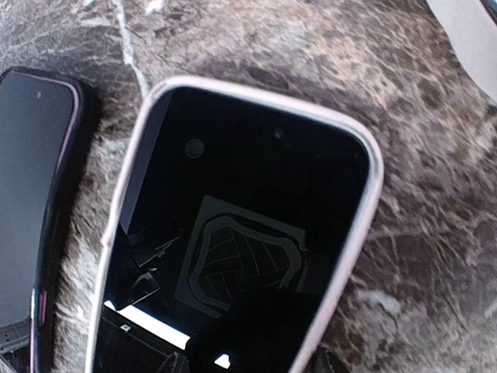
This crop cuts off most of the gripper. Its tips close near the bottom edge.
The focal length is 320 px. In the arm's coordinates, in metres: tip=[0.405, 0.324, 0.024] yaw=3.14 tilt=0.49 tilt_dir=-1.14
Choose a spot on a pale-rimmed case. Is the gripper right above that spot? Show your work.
Pale-rimmed case: pixel (369, 196)
Spot straight below the gripper: (252, 369)
Gap right in the picture: about 0.033 m
Gap up in the picture: about 0.054 m
Picture right, in the arm's axes = (cos(yaw), sin(yaw)) = (cos(3.14), sin(3.14)) = (-1.000, 0.002)
Picture up, in the arm's axes = (-sin(yaw), cos(yaw)) = (-0.002, -1.000)
Move = gap right * picture right + gap up * picture up = 0.033 * (-1.000, 0.002) + 0.054 * (-0.002, -1.000) = (-0.033, -0.054) m
Goal = tip + move = (0.405, 0.324) + (-0.033, -0.054) = (0.372, 0.270) m
Distance to move = sqrt((-0.033)^2 + (-0.054)^2) = 0.063 m
Lined up (within 0.02 m)? 0.063 >= 0.02, so no
